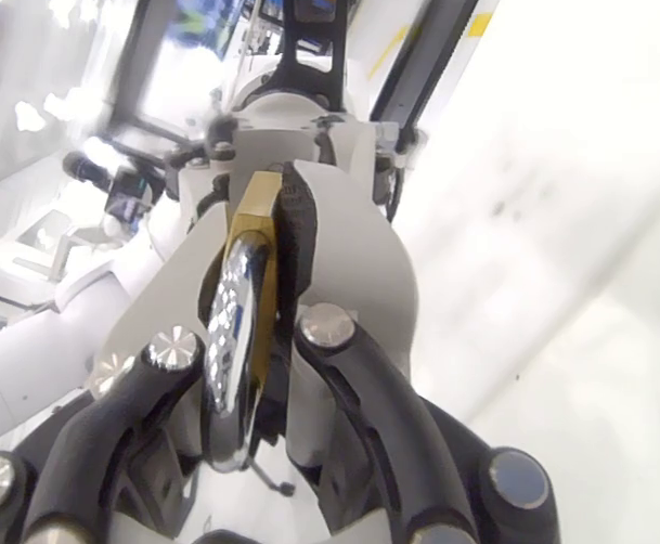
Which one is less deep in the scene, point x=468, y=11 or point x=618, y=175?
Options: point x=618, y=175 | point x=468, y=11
point x=618, y=175
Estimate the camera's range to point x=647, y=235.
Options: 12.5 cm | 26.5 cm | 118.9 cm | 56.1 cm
26.5 cm
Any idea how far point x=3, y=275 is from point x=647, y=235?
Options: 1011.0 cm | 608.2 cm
608.2 cm
